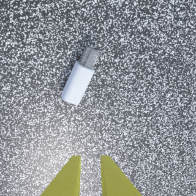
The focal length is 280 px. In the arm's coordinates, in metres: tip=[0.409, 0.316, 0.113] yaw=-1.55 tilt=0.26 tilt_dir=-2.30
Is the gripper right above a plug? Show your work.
Plug: at (80, 76)
Spot straight below the gripper: (60, 66)
Gap right in the picture ≈ 0.015 m
Gap up in the picture ≈ -0.006 m
Picture right, in the arm's axes = (cos(yaw), sin(yaw)) = (cos(-1.55), sin(-1.55)) = (0.021, -1.000)
Picture up, in the arm's axes = (-sin(yaw), cos(yaw)) = (1.000, 0.021)
Move = gap right · picture right + gap up · picture up = 0.015 · (0.021, -1.000) + (-0.006) · (1.000, 0.021) = (-0.006, -0.015) m
Target = tip + move = (0.409, 0.316) + (-0.006, -0.015) = (0.403, 0.301) m
Distance to move = √((-0.006)² + (-0.015)²) = 0.016 m
Lined up (within 0.02 m)? 0.016 < 0.02, so yes
